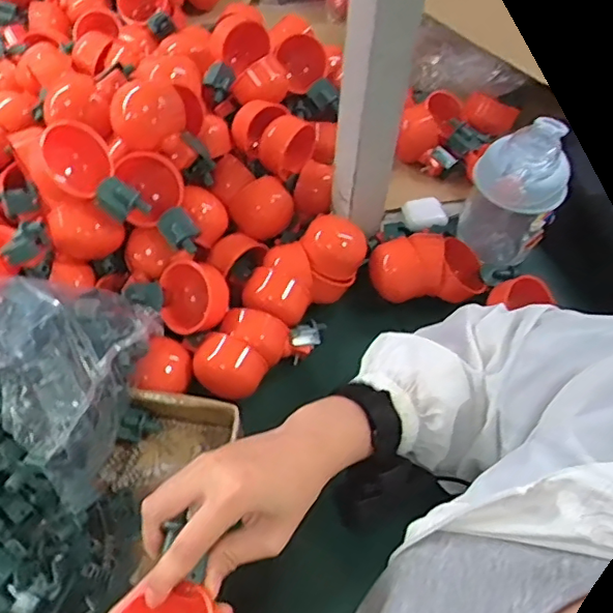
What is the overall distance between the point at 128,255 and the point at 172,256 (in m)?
0.04

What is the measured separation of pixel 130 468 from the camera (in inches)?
19.66

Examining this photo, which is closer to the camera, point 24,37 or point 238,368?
point 238,368

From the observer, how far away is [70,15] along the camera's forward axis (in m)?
0.79

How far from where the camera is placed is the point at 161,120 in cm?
52.8

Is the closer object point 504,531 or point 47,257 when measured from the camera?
point 504,531

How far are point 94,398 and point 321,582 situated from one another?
21.9 centimetres

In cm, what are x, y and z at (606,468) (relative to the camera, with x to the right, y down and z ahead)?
(13.8, 7.5, 27.8)

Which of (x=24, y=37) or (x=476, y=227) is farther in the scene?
(x=24, y=37)

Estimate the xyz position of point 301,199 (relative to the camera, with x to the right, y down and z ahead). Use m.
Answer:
(-0.005, -0.114, 0.641)

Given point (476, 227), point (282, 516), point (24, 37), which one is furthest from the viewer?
point (24, 37)

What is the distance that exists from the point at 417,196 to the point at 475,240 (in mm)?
98

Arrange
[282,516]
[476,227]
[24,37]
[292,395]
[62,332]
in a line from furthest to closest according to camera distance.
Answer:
[24,37] → [476,227] → [292,395] → [62,332] → [282,516]

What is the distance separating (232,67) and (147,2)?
8.76 inches

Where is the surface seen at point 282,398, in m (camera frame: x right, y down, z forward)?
(-0.022, 0.085, 0.557)

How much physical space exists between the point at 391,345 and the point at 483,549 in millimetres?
183

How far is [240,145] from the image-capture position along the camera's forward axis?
2.041ft

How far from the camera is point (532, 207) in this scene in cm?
54.3

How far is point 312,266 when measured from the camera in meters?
0.56

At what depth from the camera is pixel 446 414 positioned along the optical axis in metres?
0.43

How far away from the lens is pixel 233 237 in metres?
0.58

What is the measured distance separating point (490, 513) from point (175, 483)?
7.09 inches

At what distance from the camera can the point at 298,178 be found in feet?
2.07
